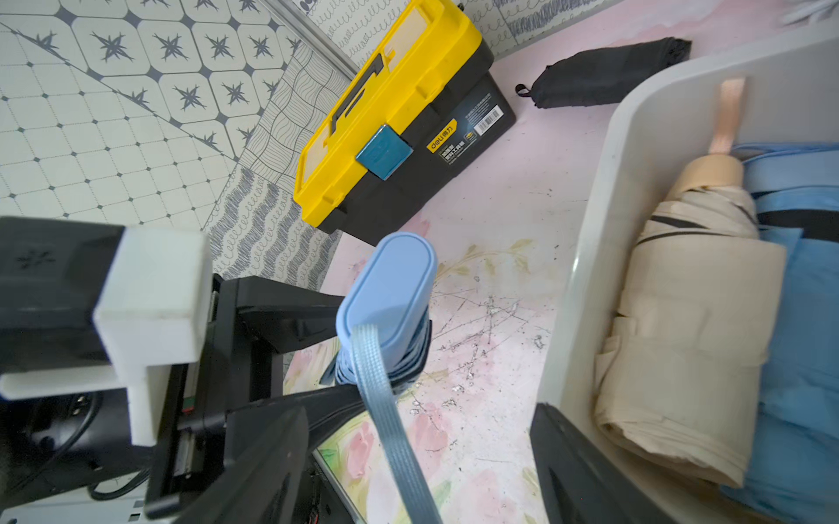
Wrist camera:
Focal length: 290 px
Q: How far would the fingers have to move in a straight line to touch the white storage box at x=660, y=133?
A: The gap is 0.213m.
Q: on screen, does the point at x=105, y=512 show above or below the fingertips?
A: The point at x=105, y=512 appears below the fingertips in the picture.
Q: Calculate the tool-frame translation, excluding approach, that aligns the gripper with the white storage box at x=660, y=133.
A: Move the gripper 0.150m to the right and 0.070m up.
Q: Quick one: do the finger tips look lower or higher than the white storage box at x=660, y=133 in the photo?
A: In the photo, the finger tips appear lower than the white storage box at x=660, y=133.
